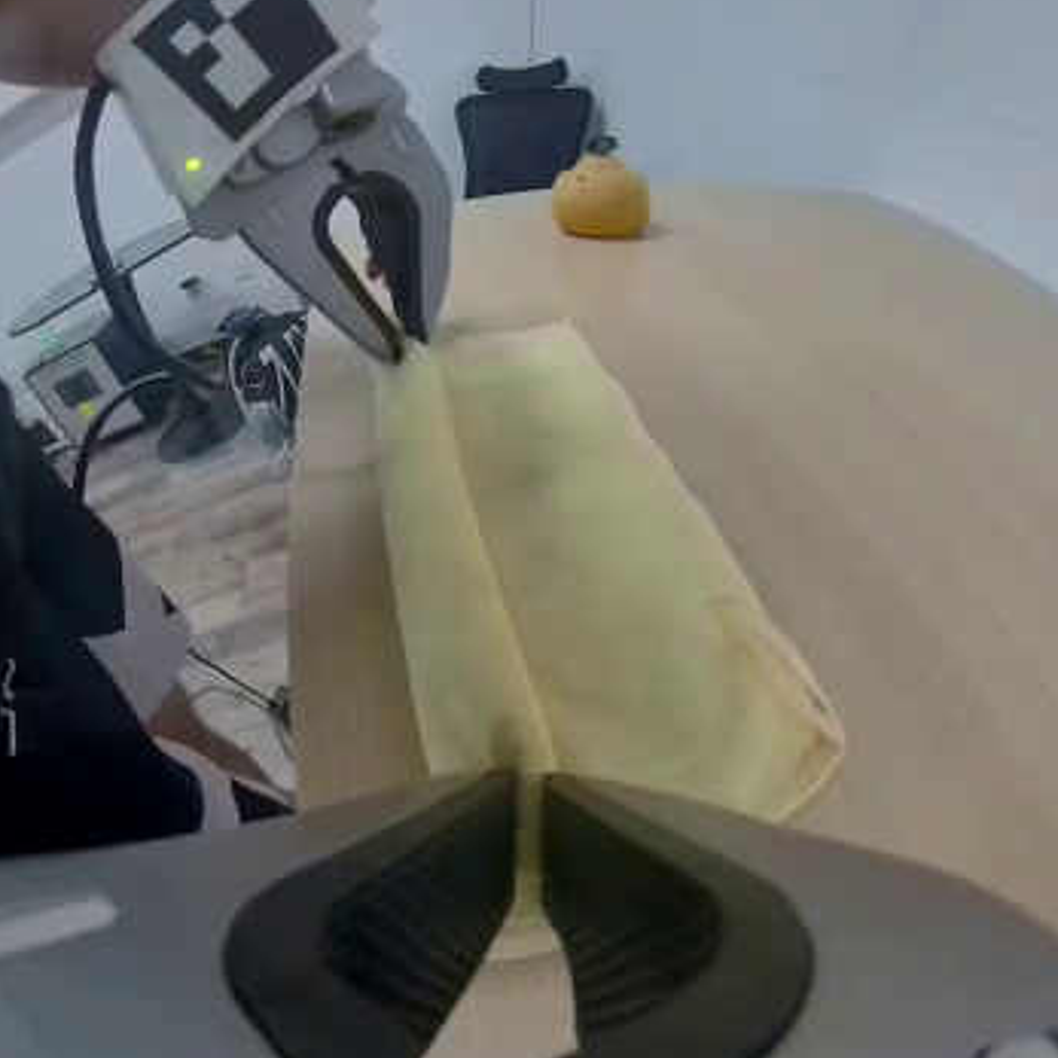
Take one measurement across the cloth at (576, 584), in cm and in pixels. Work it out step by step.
Real size ~ 12.2 cm
Opposite edges: (401, 613), (732, 560)
Apparent size = sqrt((732 - 401)**2 + (613 - 560)**2) = 335 px
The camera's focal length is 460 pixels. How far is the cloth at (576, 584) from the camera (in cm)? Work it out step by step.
Depth = focal length * real size / apparent size = 460 * 12.2 / 335 = 16.8 cm
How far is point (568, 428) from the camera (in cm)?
21.7
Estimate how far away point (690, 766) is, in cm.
12.4
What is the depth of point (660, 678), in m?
0.140
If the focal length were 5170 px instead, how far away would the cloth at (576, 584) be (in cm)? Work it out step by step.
Depth = focal length * real size / apparent size = 5170 * 12.2 / 335 = 188.3 cm
